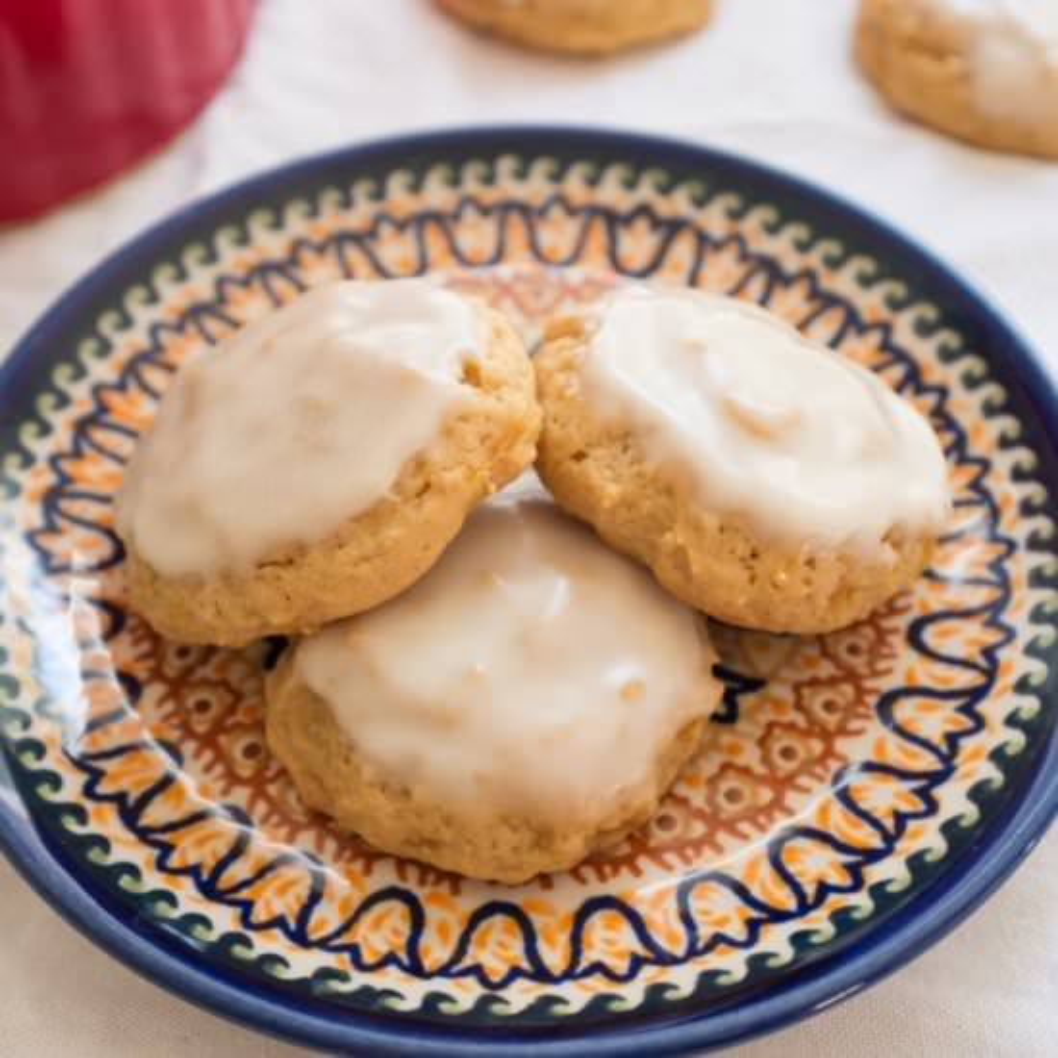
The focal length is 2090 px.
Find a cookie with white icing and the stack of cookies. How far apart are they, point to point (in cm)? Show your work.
Cookie with white icing: at (501, 703), depth ~ 31.5 cm
Stack of cookies: at (497, 585), depth ~ 32.8 cm
Offset across the image ~ 1.7 cm
Depth offset = 32.8 - 31.5 = 1.3 cm
Distance = sqrt(offset across the image**2 + depth offset**2) = sqrt(1.7**2 + 1.3**2) = 2.1 cm
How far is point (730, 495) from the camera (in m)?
0.32
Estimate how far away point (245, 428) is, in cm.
33.0
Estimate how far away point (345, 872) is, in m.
0.32
